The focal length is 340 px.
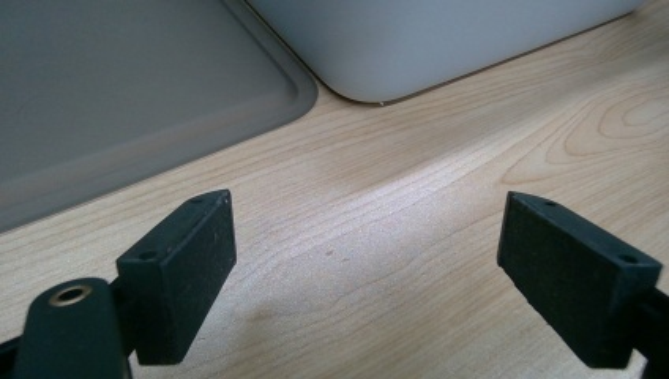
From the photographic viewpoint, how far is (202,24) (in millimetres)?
209

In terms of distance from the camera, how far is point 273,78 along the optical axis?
0.609ft

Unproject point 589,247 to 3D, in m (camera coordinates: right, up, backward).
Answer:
(0.050, -0.011, -0.066)

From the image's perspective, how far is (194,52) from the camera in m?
0.192

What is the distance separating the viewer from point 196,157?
0.151m

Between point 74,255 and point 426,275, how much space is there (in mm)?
127

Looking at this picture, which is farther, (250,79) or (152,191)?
(250,79)

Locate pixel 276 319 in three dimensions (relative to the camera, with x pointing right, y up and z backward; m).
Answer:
(-0.019, -0.043, -0.114)

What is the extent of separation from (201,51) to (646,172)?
24.2cm

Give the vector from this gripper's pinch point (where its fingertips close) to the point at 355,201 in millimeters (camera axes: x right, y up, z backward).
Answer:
(-1, 3, -31)

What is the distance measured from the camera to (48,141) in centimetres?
14.7

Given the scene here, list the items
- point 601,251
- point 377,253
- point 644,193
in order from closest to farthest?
point 601,251
point 377,253
point 644,193

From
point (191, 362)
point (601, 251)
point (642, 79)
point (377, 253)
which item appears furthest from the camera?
point (642, 79)

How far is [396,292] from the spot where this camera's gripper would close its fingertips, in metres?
0.033

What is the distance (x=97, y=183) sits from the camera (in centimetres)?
13.8

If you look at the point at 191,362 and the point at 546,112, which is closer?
the point at 191,362

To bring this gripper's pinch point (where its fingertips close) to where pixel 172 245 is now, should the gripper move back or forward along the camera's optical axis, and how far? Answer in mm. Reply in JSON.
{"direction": "back", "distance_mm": 46}

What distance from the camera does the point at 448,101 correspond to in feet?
0.621

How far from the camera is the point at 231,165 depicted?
0.492 feet

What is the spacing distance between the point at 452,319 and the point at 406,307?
0.64 inches

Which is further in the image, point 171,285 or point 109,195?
point 109,195

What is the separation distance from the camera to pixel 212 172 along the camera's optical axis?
147mm

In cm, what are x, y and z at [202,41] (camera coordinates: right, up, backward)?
(-7.7, 8.7, -19.9)

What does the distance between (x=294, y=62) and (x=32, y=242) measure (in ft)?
0.474

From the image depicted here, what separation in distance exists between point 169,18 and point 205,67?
2.23 inches

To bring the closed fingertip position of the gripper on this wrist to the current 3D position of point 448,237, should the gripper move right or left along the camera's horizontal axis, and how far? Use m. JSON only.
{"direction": "right", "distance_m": 0.036}

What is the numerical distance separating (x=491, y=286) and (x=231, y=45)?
0.605 feet
